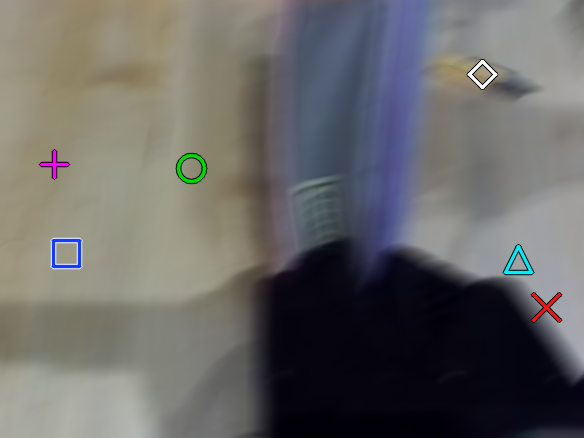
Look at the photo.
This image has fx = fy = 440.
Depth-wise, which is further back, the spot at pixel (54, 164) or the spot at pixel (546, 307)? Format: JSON {"value": "spot at pixel (546, 307)"}
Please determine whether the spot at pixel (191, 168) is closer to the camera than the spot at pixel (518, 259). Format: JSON {"value": true}
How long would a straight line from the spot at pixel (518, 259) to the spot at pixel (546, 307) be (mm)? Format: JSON {"value_mm": 38}
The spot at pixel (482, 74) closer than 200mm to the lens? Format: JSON {"value": false}
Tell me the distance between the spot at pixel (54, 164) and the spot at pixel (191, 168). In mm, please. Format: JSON {"value_mm": 81}
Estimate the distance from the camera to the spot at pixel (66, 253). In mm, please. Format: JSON {"value_mm": 237}
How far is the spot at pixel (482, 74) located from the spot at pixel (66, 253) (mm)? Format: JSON {"value_mm": 341}
